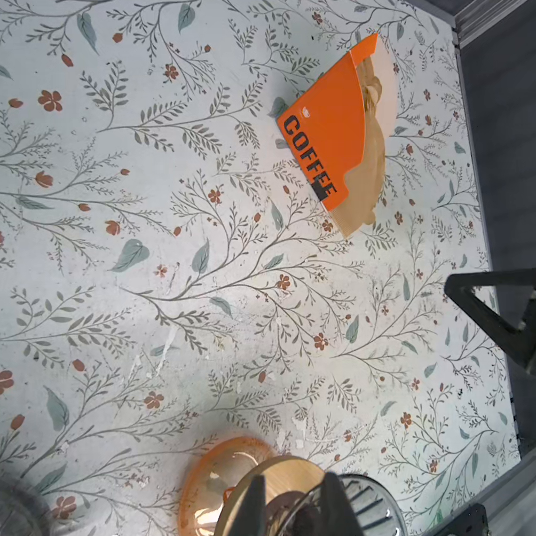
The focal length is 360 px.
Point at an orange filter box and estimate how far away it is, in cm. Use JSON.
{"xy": [337, 125], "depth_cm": 35.0}
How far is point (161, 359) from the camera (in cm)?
30.7
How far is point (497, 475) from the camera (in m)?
0.553
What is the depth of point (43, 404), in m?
0.259
